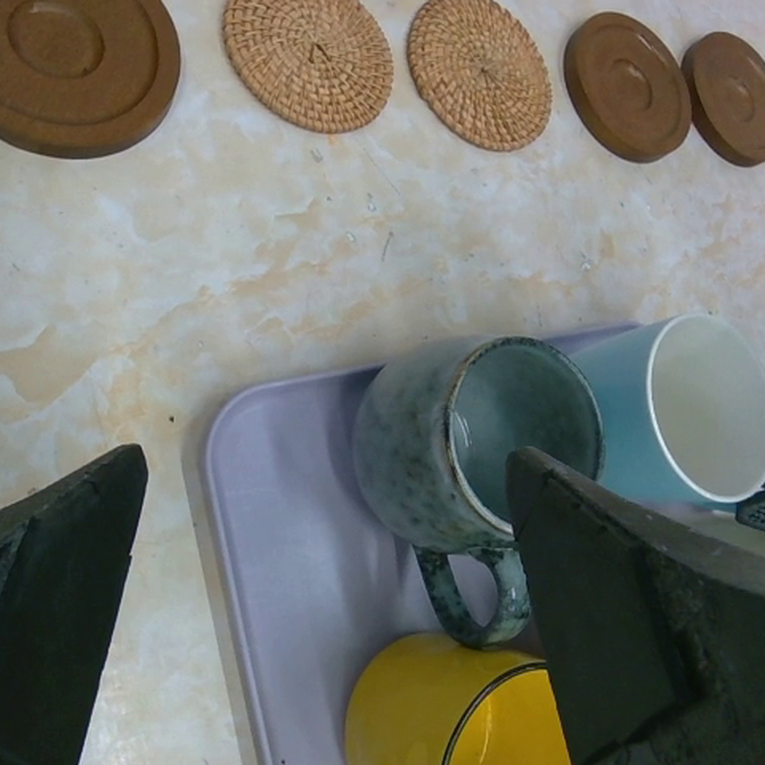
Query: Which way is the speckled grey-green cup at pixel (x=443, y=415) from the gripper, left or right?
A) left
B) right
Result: B
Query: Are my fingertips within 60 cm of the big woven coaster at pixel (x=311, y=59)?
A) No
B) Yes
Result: B
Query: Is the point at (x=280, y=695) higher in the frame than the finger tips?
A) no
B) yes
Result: A
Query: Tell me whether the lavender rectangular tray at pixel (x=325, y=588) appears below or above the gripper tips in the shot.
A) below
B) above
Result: A
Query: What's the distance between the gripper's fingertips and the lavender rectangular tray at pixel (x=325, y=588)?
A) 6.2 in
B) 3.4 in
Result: A
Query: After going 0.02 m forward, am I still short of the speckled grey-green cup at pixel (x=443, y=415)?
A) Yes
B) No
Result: A
